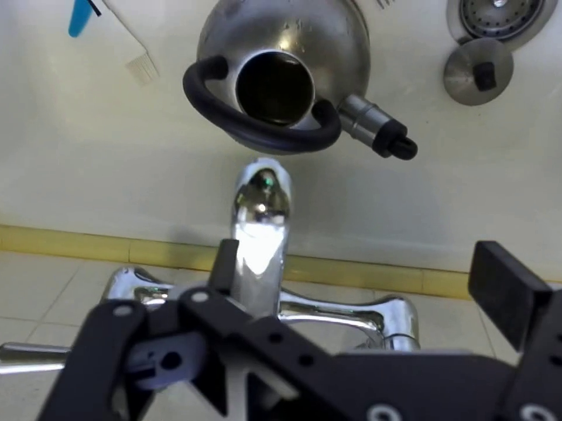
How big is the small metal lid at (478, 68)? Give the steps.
Physical size ≈ 7.2 cm
Edges: (478, 38), (478, 105)
Size in the image = 105 - 38 = 67 px
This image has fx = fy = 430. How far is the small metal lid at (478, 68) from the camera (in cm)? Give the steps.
Depth = focal length · physical size / size in the image = 430 · 7.2 / 67 = 46.2 cm
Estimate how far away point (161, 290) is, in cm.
32.2
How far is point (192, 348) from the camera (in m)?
0.113
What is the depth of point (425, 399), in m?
0.083
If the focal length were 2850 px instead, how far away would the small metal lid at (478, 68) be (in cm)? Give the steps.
Depth = focal length · physical size / size in the image = 2850 · 7.2 / 67 = 306.3 cm
